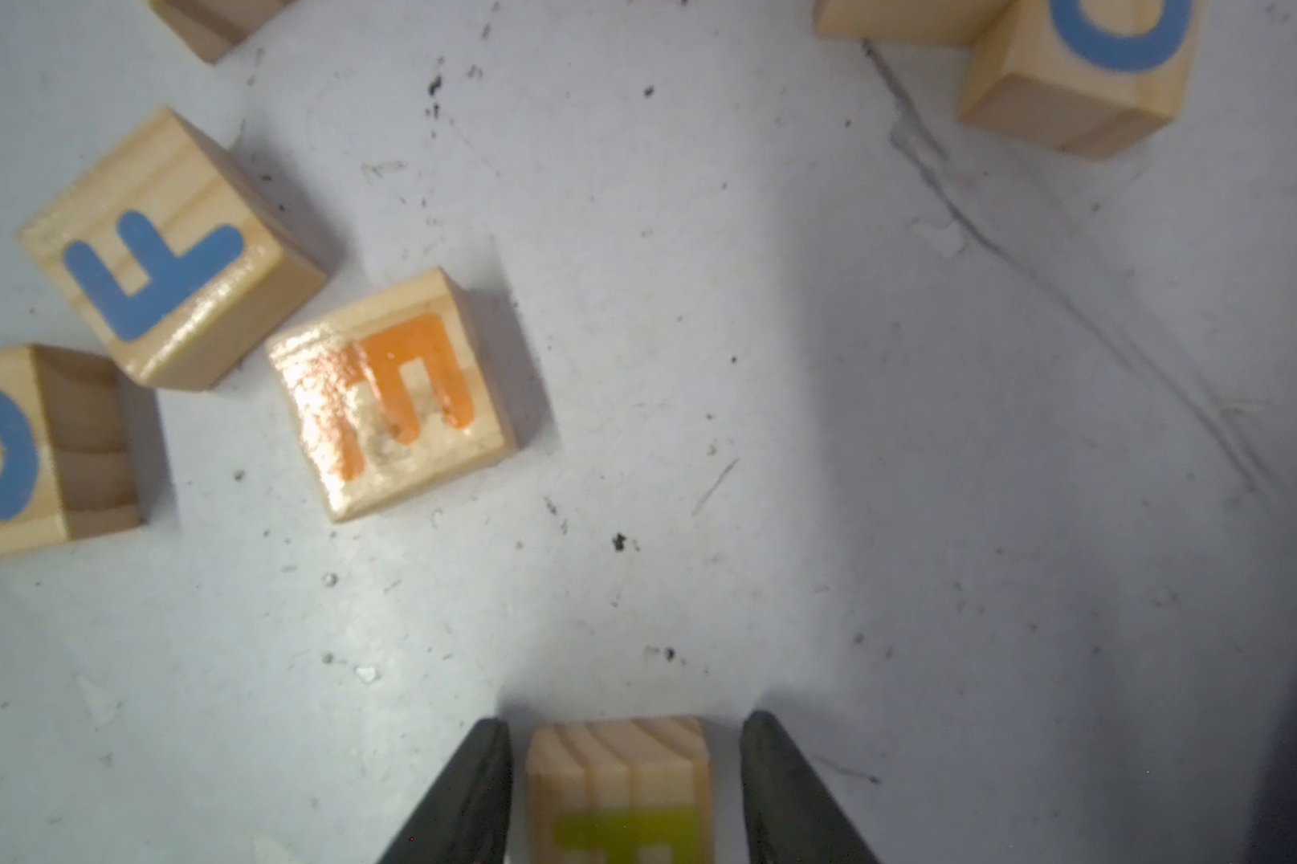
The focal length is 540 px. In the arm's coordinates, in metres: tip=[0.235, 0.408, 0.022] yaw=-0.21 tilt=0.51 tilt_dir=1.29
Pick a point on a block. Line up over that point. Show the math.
Block: at (1081, 63)
Spot straight below the gripper: (622, 749)
Gap right in the picture ≈ 0.074 m
Gap up in the picture ≈ 0.109 m
Picture right, in the arm's axes = (cos(yaw), sin(yaw)) = (cos(-0.21), sin(-0.21)) = (0.978, -0.208)
Picture up, in the arm's axes = (-sin(yaw), cos(yaw)) = (0.208, 0.978)
Move = gap right * picture right + gap up * picture up = 0.074 * (0.978, -0.208) + 0.109 * (0.208, 0.978) = (0.095, 0.091) m
Target = tip + move = (0.235, 0.408) + (0.095, 0.091) = (0.330, 0.499) m
Distance to move = sqrt(0.095^2 + 0.091^2) = 0.132 m
Lined up to begin with (within 0.02 m)? 0.132 >= 0.02, so no
